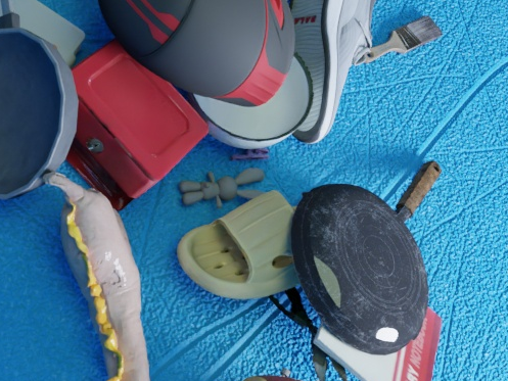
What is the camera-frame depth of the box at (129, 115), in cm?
104.6
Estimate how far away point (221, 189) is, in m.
1.090
